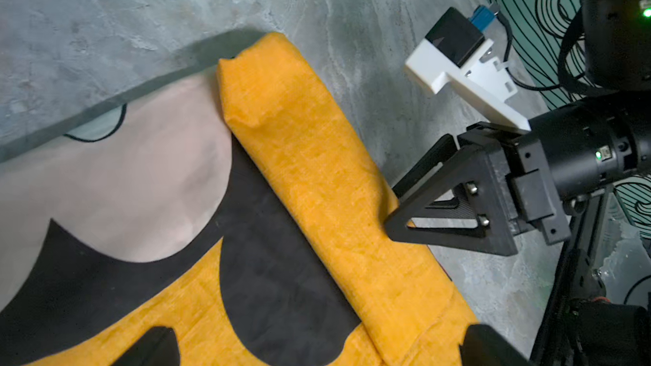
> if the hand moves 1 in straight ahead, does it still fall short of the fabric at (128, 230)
yes
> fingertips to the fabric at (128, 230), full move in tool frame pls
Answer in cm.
10.6 to the left, 3.0 down, 8.0 forward
